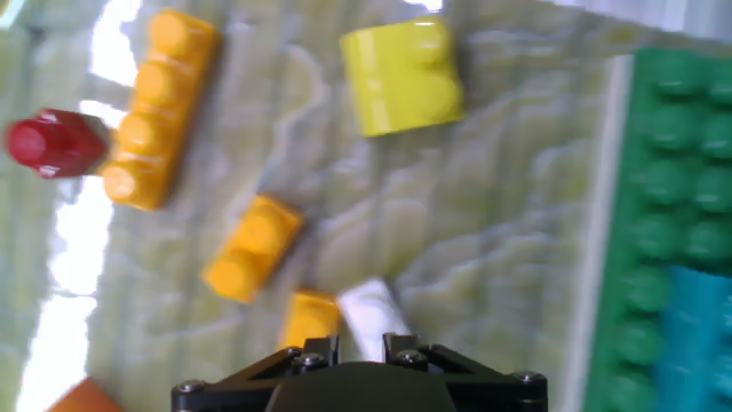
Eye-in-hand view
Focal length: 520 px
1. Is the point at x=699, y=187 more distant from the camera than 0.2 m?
yes
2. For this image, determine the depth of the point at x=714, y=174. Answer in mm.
approximately 275 mm
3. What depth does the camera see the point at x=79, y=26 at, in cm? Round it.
approximately 34 cm
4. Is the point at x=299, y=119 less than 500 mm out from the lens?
yes
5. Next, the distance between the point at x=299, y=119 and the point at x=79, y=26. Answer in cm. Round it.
approximately 16 cm
